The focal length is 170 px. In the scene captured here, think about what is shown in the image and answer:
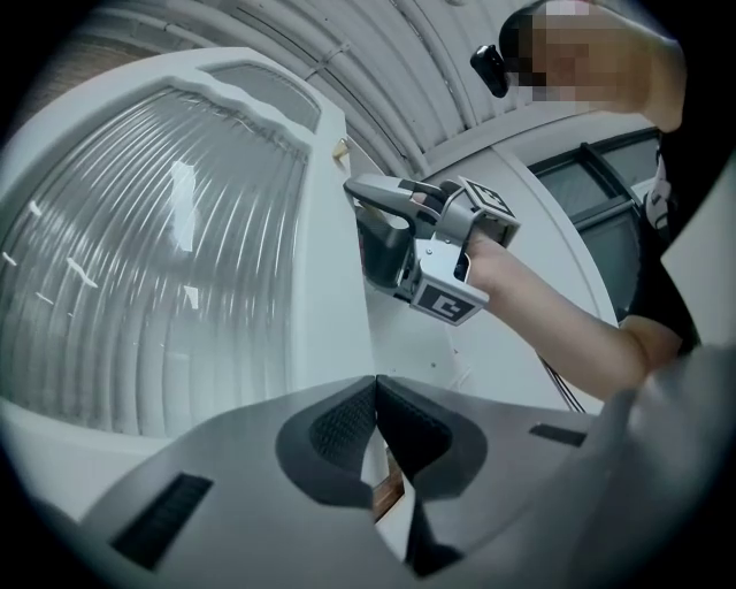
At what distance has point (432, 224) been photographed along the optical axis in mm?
157

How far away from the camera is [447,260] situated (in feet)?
0.424

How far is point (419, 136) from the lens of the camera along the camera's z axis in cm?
114.7

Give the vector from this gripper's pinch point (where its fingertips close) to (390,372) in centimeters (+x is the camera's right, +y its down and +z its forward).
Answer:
(5.1, 19.7, 40.6)

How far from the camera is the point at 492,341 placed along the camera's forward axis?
63.9cm

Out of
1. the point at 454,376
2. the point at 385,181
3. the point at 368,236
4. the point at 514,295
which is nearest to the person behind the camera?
the point at 514,295

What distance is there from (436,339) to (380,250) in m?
0.376

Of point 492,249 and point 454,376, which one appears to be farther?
point 454,376

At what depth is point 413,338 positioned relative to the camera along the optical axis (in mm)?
506

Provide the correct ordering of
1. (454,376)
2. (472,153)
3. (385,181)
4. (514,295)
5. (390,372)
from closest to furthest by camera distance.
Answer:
1. (514,295)
2. (385,181)
3. (454,376)
4. (390,372)
5. (472,153)

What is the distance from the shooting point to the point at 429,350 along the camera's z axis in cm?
47.2

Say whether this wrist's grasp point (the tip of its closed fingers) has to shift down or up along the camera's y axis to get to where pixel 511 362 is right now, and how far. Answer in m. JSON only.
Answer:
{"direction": "down", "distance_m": 0.242}

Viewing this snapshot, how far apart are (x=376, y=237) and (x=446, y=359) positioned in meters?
0.404

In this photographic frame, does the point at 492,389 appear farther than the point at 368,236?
Yes

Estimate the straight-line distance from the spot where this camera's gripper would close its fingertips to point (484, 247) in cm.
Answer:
14.3

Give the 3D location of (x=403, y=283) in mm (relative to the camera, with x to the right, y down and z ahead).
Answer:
(32, -10, 177)

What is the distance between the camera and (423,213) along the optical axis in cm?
15.4

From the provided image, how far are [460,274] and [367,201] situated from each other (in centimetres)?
11.7

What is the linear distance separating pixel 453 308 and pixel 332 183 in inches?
6.58

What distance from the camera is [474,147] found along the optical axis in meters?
1.042

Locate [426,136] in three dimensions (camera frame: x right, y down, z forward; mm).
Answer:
(463, -1337, 1147)

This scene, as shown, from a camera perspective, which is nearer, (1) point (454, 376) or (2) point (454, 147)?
(1) point (454, 376)

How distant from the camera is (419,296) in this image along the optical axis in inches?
5.92

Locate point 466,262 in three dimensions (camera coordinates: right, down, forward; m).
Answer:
(0.083, -0.026, 0.141)

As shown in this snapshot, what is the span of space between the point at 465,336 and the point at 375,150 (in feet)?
3.865
